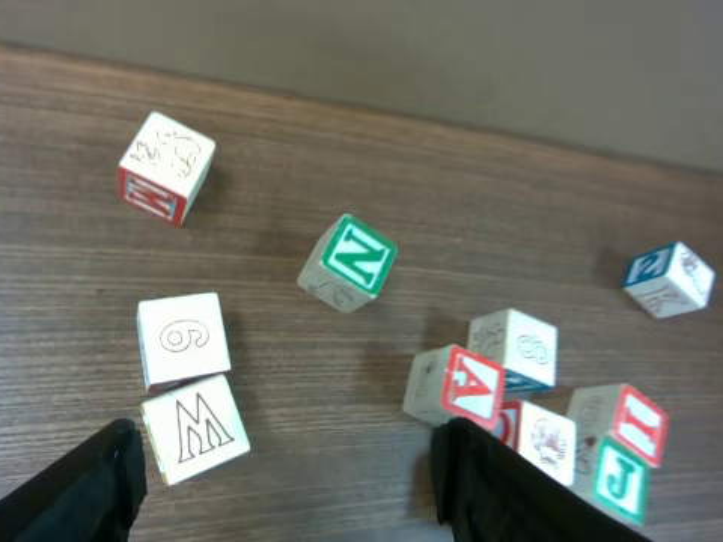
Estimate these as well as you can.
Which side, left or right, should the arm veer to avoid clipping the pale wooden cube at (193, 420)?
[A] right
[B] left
A
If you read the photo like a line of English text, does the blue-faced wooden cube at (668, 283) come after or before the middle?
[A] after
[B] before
A
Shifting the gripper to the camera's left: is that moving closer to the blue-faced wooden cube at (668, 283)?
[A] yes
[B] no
B
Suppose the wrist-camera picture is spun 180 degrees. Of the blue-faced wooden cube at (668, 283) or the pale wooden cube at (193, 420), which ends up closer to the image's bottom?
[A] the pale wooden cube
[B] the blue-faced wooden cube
B
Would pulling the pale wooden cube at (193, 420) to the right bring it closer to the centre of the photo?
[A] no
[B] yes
B
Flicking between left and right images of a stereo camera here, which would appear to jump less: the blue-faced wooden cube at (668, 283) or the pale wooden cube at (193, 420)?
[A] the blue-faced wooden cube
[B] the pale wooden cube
A
